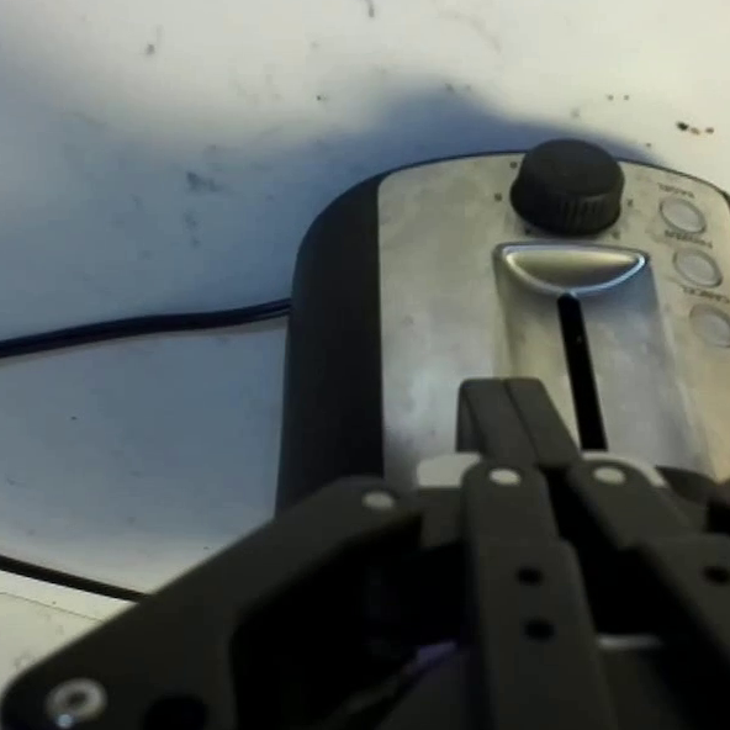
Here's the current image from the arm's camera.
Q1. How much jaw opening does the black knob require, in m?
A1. 0.027 meters

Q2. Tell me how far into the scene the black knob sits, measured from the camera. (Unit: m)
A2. 0.229 meters

